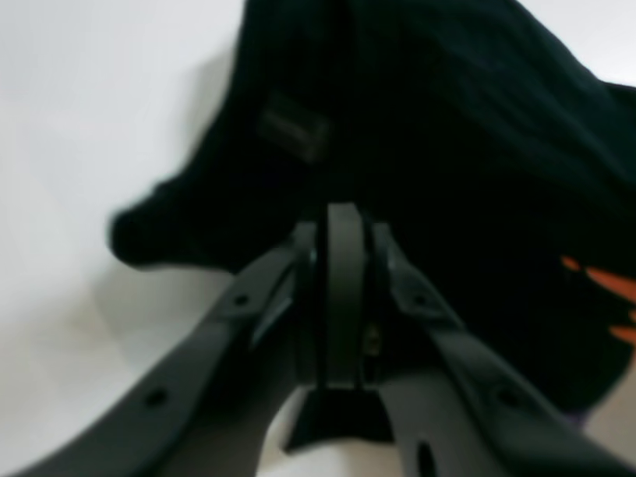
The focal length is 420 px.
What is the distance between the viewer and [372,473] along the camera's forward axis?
0.581 feet

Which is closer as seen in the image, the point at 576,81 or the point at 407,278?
the point at 407,278

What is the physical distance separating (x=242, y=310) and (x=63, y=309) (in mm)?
157

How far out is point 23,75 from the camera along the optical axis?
0.746 ft

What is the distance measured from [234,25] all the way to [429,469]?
0.225 metres

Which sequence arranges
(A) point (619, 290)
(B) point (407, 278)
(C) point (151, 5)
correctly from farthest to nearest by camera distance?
1. (C) point (151, 5)
2. (A) point (619, 290)
3. (B) point (407, 278)

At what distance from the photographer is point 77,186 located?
213mm

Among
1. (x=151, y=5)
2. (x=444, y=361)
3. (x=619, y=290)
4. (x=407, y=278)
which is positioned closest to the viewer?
(x=444, y=361)

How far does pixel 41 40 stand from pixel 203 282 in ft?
0.515

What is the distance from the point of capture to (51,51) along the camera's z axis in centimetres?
22.9

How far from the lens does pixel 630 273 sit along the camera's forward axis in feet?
0.600

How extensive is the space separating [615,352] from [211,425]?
0.631 feet

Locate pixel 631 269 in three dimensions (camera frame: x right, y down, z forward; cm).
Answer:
(14.1, 1.4, 18.3)

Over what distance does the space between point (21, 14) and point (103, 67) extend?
0.057 metres

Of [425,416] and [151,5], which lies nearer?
[425,416]

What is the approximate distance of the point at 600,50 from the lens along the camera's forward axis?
0.699 feet

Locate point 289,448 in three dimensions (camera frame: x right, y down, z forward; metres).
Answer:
(-0.012, 0.091, 0.180)

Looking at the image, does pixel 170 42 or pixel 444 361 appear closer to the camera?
pixel 444 361

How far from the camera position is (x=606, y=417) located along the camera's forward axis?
0.608 feet

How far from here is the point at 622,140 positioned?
19.8 cm

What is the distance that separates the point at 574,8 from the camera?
21.9cm

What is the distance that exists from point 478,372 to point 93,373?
0.603ft

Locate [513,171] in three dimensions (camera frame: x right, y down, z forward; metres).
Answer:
(0.087, -0.030, 0.187)
